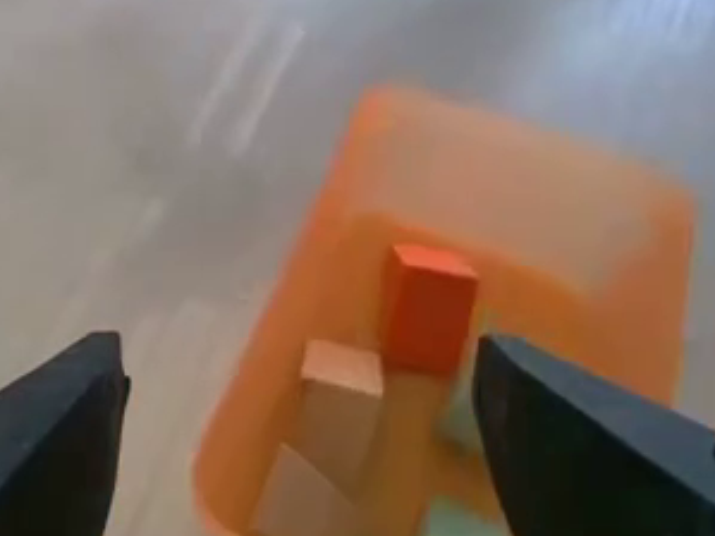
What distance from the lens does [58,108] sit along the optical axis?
0.36 meters

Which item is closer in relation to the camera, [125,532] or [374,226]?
[125,532]

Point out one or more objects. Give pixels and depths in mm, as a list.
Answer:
- orange tray (632, 221): 326 mm

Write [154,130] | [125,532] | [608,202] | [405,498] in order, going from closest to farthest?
[125,532] < [405,498] < [608,202] < [154,130]

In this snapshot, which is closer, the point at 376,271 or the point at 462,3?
the point at 376,271

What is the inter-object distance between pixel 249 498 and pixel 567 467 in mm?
184

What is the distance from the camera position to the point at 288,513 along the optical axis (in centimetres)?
24.5

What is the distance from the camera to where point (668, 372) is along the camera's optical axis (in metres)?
0.27

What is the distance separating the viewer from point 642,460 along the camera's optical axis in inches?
2.98

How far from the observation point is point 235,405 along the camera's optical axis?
241 mm

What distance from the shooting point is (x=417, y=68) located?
1.361 ft

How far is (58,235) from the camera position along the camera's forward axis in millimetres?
321

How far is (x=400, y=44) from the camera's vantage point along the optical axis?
0.42 metres

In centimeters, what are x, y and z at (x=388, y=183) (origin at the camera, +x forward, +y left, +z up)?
(34.5, -1.2, 3.7)

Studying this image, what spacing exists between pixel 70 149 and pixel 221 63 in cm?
9.4

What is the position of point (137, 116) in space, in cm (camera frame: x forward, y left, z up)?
(36.4, 10.7, 7.4)

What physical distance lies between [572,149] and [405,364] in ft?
0.34

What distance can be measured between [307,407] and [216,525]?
0.07 metres
